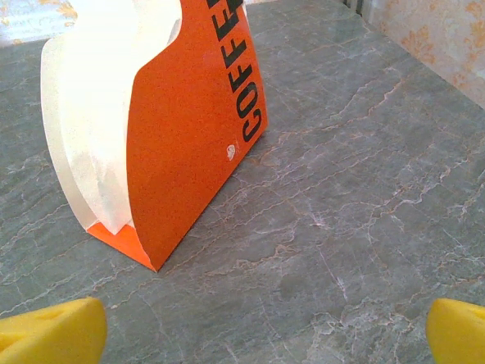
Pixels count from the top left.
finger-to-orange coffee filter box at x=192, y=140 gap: 101 mm
